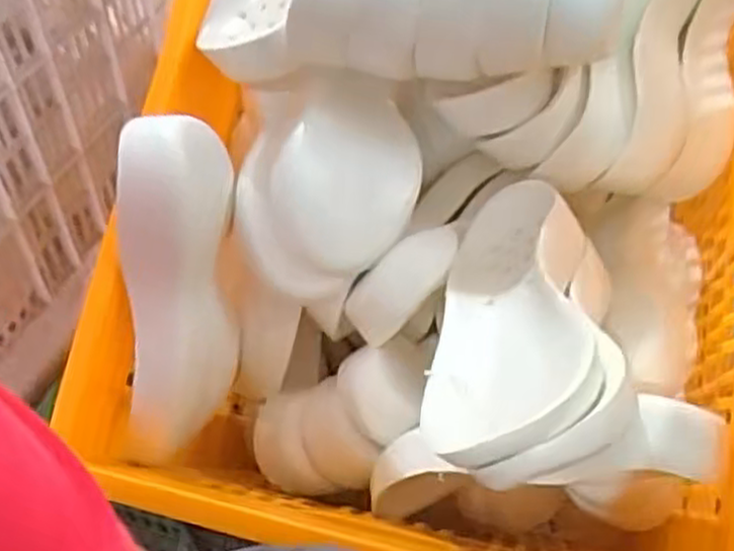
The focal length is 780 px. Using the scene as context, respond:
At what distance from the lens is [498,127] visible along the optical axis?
628 mm

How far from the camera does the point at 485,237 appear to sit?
0.63m

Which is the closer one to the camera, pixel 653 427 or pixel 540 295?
pixel 653 427

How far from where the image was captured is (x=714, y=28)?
2.153 ft

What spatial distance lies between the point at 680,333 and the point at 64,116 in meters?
0.63

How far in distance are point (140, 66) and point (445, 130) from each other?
1.686 ft

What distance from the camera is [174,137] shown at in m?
0.55

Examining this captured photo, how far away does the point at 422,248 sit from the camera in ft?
2.03

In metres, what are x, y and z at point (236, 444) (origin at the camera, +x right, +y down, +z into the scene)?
(-0.142, 0.183, 0.844)

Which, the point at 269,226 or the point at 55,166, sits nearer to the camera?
the point at 269,226

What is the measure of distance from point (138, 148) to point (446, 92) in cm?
23.6

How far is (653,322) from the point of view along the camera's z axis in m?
0.56

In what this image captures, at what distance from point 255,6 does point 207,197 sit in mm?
198

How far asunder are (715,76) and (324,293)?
37.7cm

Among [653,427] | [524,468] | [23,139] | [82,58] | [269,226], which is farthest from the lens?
[82,58]

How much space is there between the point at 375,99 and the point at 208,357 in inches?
9.64

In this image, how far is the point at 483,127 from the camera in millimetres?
630

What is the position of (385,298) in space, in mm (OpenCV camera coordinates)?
(14, 18, 617)

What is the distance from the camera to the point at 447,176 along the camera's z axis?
2.343ft

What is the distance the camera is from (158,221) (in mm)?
558

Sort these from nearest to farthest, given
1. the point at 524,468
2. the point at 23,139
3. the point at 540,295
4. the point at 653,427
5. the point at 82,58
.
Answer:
the point at 524,468 → the point at 653,427 → the point at 540,295 → the point at 23,139 → the point at 82,58

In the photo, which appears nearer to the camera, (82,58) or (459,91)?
(459,91)

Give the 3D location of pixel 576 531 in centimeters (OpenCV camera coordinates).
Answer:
(22.0, 26.8, 81.1)
